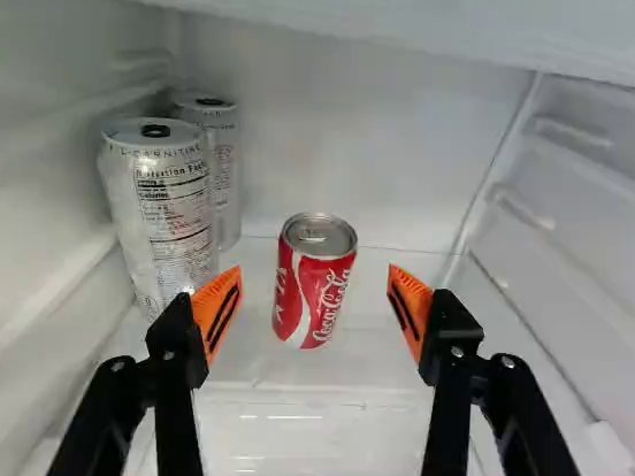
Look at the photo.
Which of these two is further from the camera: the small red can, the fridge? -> fridge
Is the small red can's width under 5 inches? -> yes
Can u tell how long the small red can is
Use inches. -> 4.4
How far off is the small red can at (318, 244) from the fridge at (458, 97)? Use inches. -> 9.2
